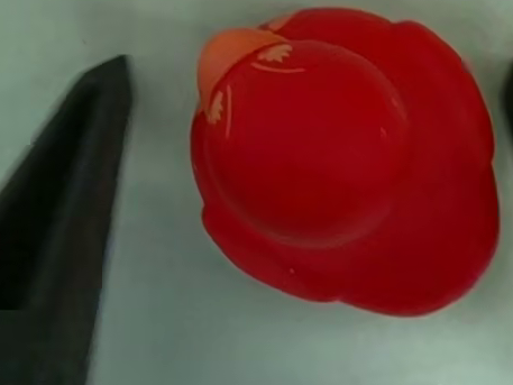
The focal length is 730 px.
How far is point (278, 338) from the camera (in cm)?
13.8
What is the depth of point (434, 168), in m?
0.105
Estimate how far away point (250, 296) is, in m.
0.137
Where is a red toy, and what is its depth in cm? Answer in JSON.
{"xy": [342, 138], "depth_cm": 9.7}
